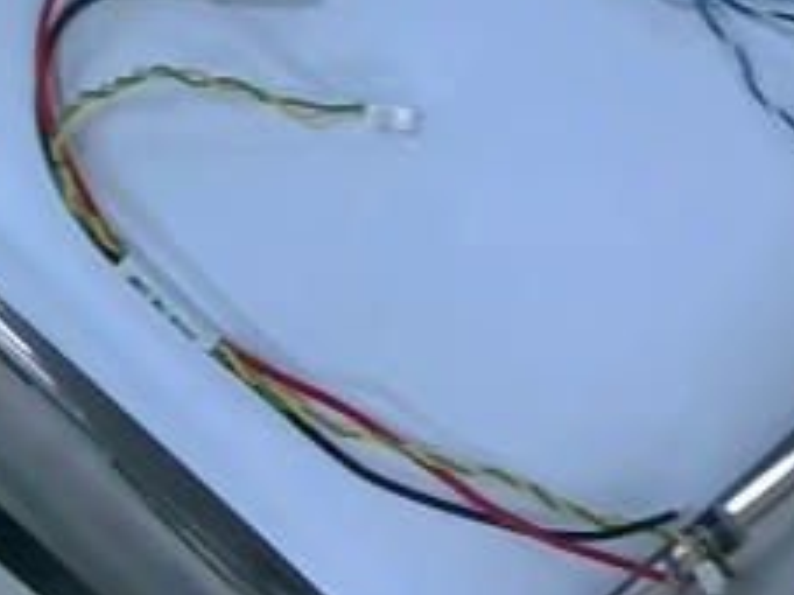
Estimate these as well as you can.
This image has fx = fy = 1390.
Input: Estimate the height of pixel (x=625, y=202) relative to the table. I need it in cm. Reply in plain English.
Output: Its height is 0 cm.
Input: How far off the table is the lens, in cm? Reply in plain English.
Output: It's 24 cm up.
